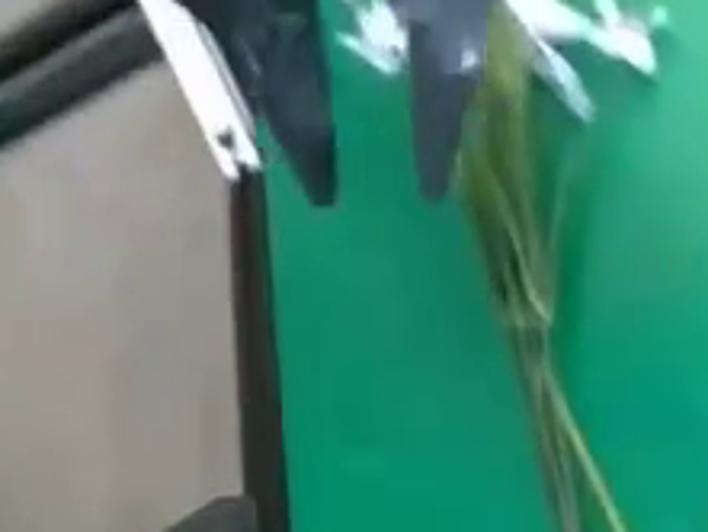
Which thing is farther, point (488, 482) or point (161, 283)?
point (161, 283)

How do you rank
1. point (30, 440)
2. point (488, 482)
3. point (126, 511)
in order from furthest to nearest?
point (30, 440) → point (126, 511) → point (488, 482)

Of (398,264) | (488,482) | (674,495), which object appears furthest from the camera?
(398,264)

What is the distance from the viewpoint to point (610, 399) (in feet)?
1.145

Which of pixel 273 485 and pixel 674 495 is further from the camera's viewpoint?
pixel 273 485

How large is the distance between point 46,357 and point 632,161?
170.8 cm

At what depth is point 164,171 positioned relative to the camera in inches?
80.24

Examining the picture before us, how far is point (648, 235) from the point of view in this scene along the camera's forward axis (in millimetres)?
375

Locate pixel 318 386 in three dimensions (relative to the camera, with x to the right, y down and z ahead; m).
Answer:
(-0.014, 0.050, 0.420)

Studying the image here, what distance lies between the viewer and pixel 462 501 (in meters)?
0.358

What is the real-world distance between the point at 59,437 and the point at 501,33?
1561mm

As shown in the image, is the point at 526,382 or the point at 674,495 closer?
the point at 674,495

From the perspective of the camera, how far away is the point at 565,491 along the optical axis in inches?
13.34

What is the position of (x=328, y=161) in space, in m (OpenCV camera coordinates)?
(-0.007, -0.028, 0.296)

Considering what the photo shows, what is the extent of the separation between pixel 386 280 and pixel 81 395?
1511 millimetres

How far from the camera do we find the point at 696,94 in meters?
0.396

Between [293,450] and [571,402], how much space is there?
4.59 inches

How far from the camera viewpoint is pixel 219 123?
0.521m

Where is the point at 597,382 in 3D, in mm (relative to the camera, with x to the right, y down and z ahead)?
(85, 41, 355)

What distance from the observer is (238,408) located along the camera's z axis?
0.439 meters

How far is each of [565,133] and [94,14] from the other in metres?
0.336

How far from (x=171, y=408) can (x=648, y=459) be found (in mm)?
1437

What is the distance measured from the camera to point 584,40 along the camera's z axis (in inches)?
16.71
